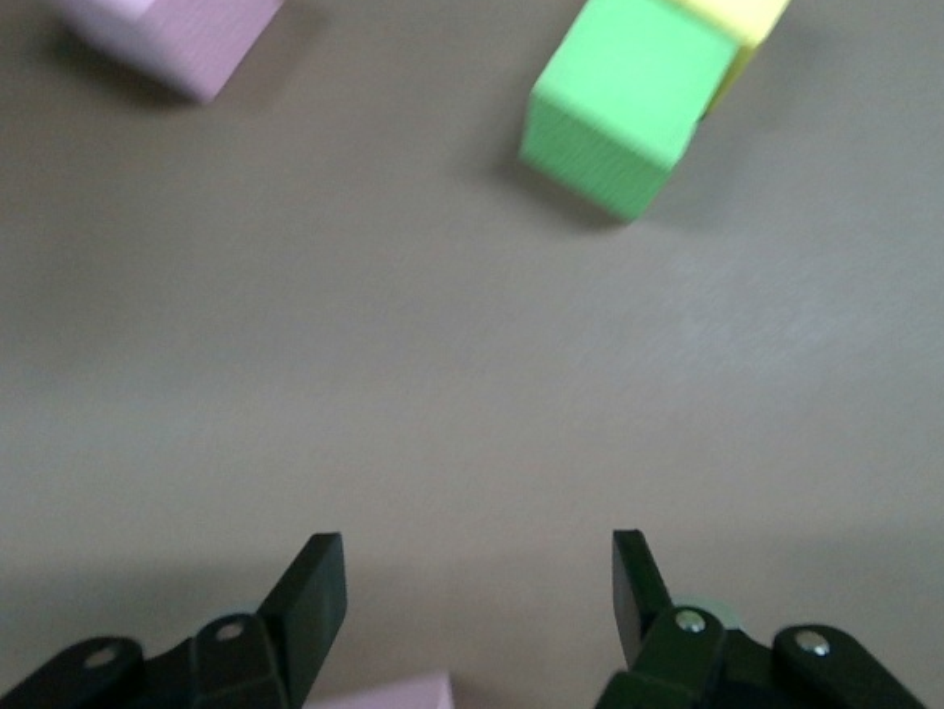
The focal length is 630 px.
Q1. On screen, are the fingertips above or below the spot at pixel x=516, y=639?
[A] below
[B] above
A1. [B]

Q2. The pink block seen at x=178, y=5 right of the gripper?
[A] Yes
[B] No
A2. [B]

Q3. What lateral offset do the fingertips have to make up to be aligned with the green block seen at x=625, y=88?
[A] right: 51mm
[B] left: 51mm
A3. [A]

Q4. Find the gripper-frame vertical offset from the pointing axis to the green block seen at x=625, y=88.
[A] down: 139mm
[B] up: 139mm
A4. [B]

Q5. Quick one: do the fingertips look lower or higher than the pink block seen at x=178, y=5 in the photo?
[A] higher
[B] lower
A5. [B]

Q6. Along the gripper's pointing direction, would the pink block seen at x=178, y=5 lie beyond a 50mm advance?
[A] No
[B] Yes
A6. [B]

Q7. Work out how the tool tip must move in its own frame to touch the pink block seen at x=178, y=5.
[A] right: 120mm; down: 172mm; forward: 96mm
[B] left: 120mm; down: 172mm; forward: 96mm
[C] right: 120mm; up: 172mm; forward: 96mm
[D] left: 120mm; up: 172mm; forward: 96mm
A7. [D]

